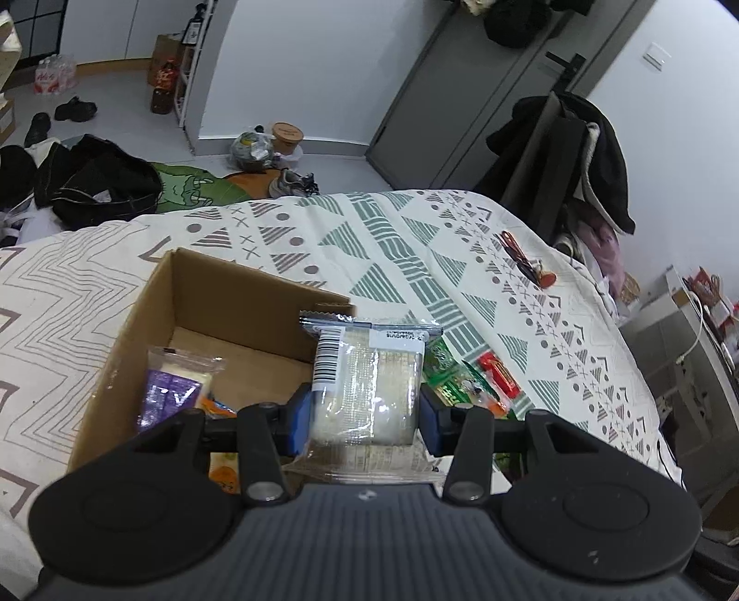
Q: Which of the box at (240, 296) and point (299, 127) is the camera farther from? Return JSON.
A: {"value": "point (299, 127)"}
Q: Which of point (277, 247) and point (115, 188) is the camera farther from? Return JSON.
A: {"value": "point (115, 188)"}
Q: Which of point (474, 36) and point (628, 400) is the camera farther from? Return JSON.
A: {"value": "point (474, 36)"}
